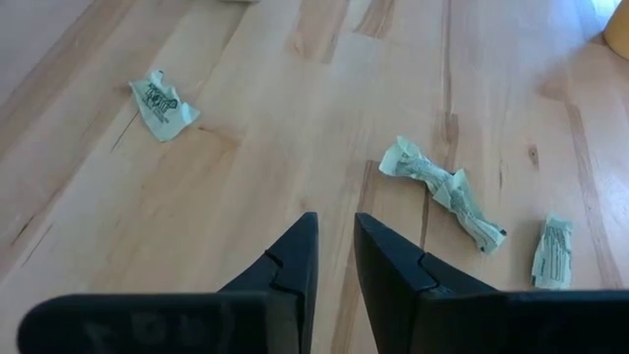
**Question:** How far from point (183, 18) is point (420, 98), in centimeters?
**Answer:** Just about 21cm.

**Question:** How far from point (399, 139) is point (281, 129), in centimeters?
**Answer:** Just about 8cm.

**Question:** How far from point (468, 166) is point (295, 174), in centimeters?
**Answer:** Just about 13cm.

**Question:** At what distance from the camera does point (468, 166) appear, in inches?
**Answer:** Looks like 9in.

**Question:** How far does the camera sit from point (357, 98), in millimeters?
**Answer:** 252mm.

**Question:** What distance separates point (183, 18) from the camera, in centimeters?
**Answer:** About 27cm from the camera.

